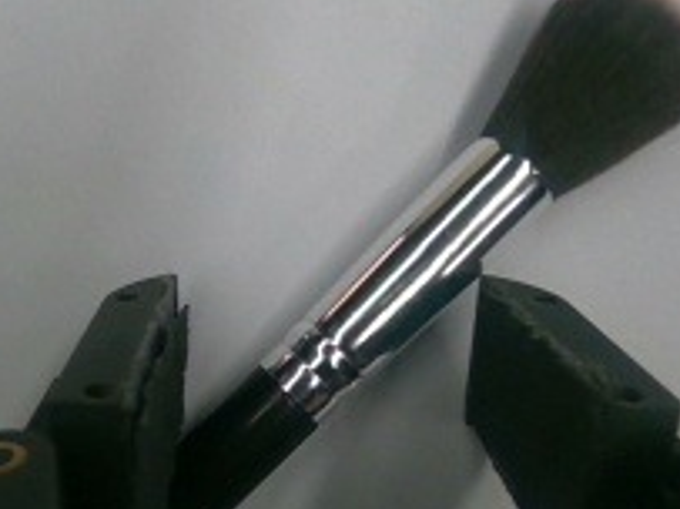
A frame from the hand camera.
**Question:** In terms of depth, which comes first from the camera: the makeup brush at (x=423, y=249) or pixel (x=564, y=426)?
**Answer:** Pixel (x=564, y=426).

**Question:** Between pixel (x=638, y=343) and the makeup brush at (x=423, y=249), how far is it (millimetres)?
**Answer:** About 44 mm apart.

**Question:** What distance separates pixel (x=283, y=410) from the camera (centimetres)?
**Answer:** Maybe 10.7 cm.

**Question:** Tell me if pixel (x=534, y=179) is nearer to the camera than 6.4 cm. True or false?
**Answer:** False

